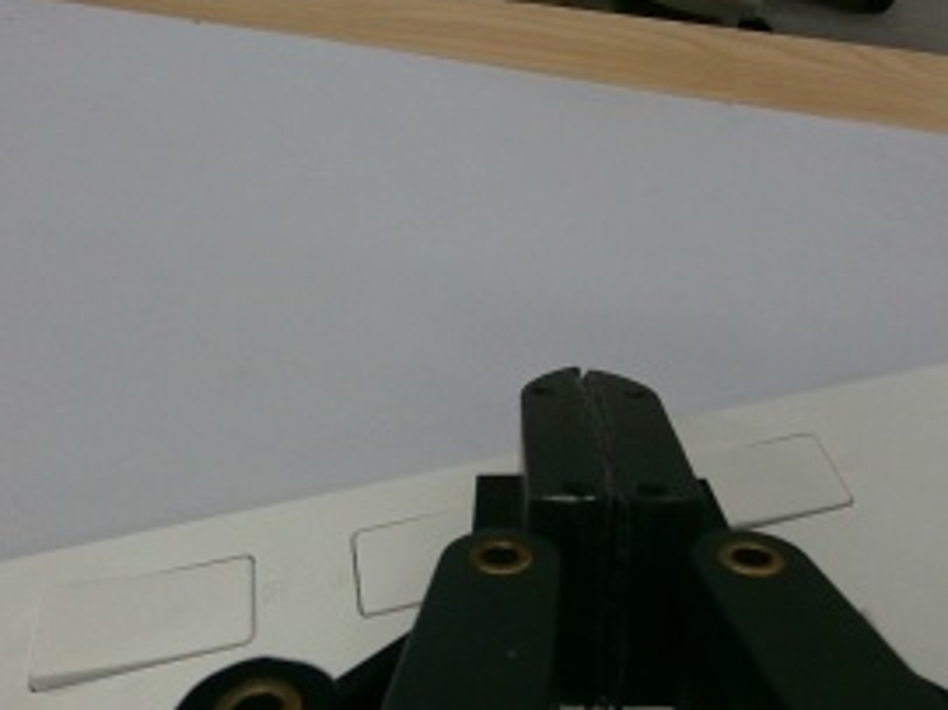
(1) What distance is the rectangular rocker switches from the camera at in centimetres? Leave out the unit.
Solution: 10.4
